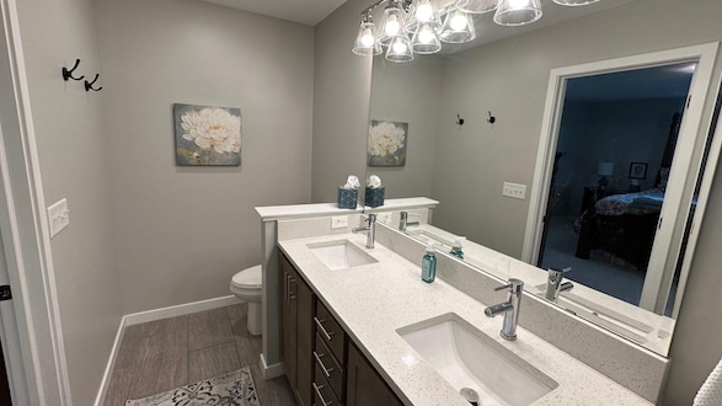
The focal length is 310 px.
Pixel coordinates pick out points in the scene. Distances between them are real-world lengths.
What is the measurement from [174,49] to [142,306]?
2089mm

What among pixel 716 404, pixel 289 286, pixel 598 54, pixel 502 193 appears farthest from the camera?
pixel 289 286

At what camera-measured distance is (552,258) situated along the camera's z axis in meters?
1.12

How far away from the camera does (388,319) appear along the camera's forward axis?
1144 millimetres

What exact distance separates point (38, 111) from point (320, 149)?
1.88 metres

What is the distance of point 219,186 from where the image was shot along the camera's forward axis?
2.71 metres

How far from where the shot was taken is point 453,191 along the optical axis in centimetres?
149

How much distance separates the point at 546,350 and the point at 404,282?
0.61 metres

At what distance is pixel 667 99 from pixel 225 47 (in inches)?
108

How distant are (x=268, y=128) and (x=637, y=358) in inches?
108

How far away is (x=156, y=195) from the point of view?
2.52 m

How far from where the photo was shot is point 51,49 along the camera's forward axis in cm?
133

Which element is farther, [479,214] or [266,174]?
[266,174]

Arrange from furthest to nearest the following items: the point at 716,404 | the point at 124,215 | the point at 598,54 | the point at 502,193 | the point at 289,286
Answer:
the point at 124,215 > the point at 289,286 > the point at 502,193 > the point at 598,54 > the point at 716,404

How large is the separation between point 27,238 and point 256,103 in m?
1.89

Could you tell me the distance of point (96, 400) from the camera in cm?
177

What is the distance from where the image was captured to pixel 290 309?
1.75 meters

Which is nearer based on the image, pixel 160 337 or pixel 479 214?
pixel 479 214

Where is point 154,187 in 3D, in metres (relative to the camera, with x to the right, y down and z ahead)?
(-1.64, -0.12, 2.50)

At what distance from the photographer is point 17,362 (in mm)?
1203

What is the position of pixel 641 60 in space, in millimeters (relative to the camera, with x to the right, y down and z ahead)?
(781, -396, 859)

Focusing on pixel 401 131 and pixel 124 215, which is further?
pixel 124 215

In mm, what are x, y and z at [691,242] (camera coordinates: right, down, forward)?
(823, 99, 775)
